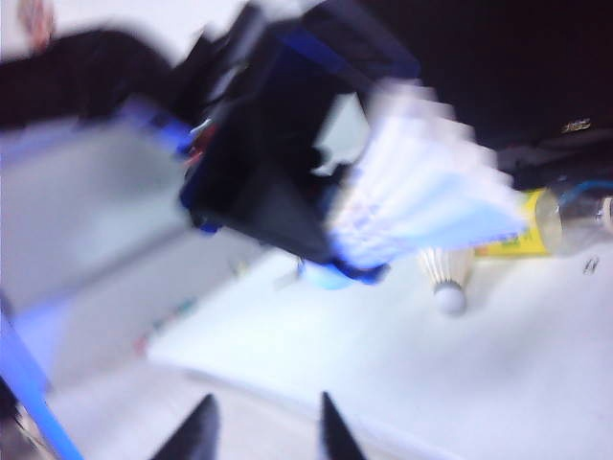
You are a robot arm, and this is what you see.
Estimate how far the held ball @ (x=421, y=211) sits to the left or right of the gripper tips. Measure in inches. Right by 1.7 inches
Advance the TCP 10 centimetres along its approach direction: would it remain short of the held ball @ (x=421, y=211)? No
